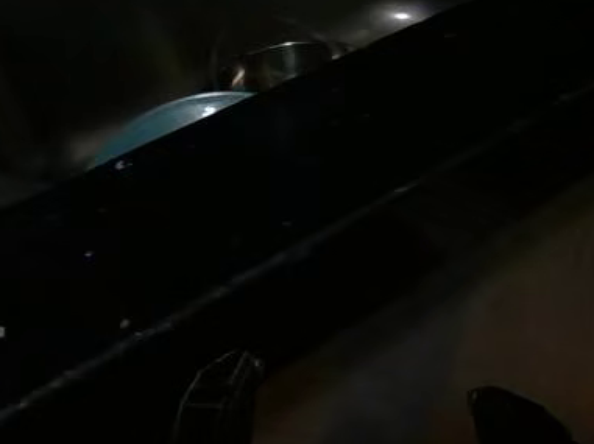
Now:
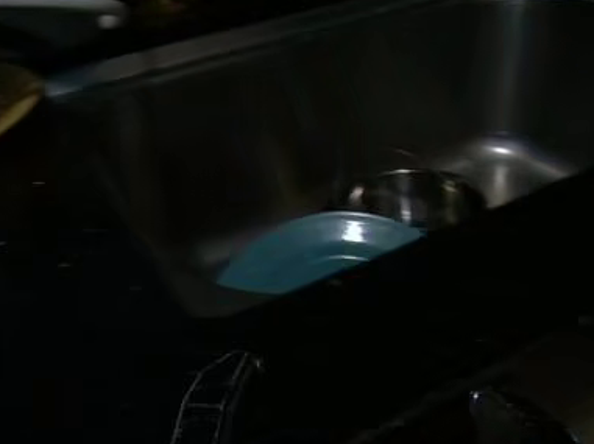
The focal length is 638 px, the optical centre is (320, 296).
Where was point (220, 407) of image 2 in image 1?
on the gripper
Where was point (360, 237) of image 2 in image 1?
hidden
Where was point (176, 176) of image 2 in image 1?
[27, 61]
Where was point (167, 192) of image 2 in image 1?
[18, 80]
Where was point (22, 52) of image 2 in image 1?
out of view
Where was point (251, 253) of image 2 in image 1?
[117, 145]
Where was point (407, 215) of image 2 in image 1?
hidden
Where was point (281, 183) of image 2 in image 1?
[155, 64]
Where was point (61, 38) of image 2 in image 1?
out of view
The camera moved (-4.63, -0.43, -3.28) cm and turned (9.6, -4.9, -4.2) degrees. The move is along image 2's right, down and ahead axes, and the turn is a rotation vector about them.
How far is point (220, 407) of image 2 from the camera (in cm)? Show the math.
Same point in image 1: it moves with the camera, so can't triangulate
Estimated depth ≈ 9.3 cm
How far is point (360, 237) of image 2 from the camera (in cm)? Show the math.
Same point in image 1: hidden, so can't triangulate
Estimated depth ≈ 53.8 cm
